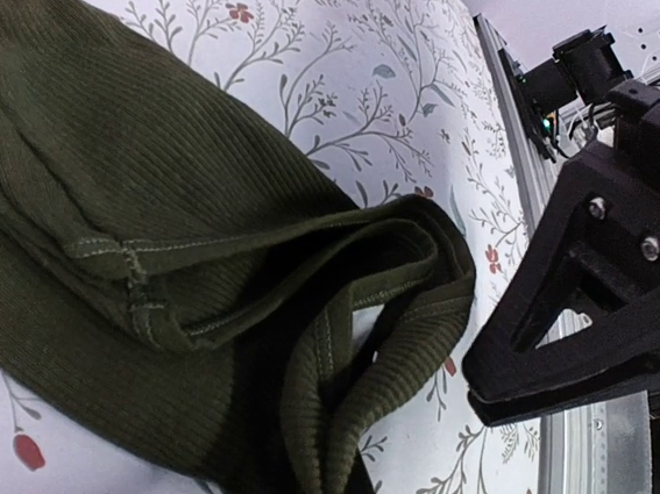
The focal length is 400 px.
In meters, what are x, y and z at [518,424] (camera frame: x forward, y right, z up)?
(0.180, 0.100, -0.094)

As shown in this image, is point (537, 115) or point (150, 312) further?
point (537, 115)

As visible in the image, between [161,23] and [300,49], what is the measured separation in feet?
0.224

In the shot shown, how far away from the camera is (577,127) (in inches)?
25.96

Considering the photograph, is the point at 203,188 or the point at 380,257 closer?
the point at 203,188

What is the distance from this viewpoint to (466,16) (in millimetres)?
461

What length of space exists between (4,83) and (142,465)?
93 millimetres

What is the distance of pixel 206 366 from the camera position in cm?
8.1

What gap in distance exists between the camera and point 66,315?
66mm

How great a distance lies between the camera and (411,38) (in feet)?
0.875

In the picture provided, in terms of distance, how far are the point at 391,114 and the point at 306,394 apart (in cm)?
16.0

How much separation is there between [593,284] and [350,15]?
0.199m

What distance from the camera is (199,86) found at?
0.307 feet

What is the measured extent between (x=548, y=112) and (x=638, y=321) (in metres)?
0.459

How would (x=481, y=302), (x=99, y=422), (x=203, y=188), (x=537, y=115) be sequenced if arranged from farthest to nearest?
1. (x=537, y=115)
2. (x=481, y=302)
3. (x=203, y=188)
4. (x=99, y=422)

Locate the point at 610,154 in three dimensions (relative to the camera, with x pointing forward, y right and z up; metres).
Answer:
(0.104, 0.090, 0.030)

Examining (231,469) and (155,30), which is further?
(155,30)

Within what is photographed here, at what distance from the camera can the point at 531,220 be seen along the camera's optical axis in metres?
0.296

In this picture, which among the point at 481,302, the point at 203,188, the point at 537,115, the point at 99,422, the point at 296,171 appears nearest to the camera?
the point at 99,422

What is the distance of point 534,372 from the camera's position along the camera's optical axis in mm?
88

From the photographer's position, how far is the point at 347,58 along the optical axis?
0.191 m

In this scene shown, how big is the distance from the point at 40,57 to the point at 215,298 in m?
0.076

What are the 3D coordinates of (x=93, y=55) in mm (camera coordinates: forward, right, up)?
(81, -60, 49)
